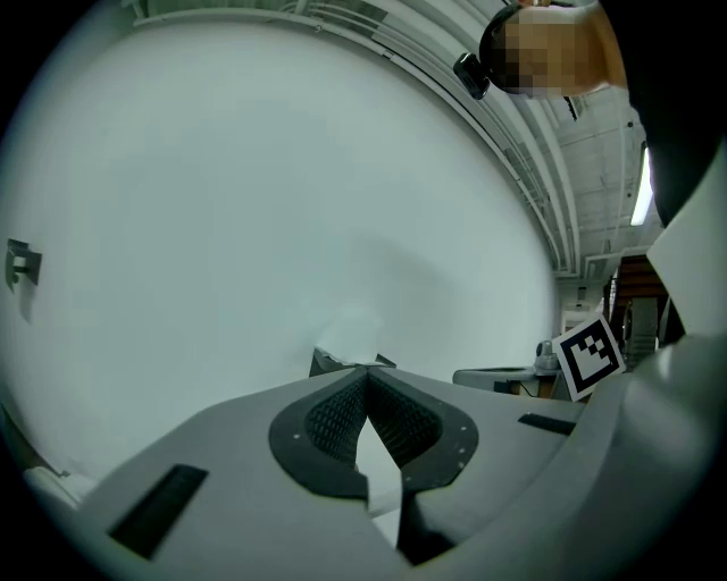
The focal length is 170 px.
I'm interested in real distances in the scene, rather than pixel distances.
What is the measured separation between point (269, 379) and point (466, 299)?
27.57 inches

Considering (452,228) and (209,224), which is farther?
(452,228)

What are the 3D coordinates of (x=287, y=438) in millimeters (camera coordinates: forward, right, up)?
(46, -27, -53)

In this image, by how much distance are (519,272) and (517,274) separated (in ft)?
0.235

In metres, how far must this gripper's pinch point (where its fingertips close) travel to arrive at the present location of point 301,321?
0.275

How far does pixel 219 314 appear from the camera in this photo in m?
0.270

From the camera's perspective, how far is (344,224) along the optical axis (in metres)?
0.398

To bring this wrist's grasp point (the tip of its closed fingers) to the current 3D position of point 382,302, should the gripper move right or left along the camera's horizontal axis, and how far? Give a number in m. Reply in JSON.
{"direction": "right", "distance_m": 0.037}

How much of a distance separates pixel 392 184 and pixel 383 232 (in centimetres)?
17.2

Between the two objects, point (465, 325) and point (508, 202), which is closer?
point (465, 325)

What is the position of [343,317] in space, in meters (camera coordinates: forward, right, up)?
(0.389, -0.049, -0.063)

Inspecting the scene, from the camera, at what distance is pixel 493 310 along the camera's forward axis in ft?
2.481

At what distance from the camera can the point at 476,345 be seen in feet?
2.202

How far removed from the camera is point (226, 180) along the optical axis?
271mm

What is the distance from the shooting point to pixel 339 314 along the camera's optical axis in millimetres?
385

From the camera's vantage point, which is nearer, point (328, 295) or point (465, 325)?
point (328, 295)

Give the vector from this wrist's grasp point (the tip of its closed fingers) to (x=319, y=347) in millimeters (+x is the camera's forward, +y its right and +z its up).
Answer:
(250, -107, -75)

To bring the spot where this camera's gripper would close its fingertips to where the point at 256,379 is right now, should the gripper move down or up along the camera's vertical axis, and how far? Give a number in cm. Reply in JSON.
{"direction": "down", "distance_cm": 13.2}

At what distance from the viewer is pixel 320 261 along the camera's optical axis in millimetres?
370

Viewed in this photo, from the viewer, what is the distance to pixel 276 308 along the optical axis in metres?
0.323

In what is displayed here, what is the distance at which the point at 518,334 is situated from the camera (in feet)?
3.273

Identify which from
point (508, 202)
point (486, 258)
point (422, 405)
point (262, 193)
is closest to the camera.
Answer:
point (422, 405)

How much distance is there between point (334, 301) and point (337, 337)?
8.4 centimetres

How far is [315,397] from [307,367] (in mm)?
315

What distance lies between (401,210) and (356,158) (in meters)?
0.203

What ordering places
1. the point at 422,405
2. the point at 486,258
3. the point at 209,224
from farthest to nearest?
the point at 486,258
the point at 209,224
the point at 422,405

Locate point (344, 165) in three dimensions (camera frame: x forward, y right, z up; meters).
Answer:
(0.402, -0.054, 0.338)
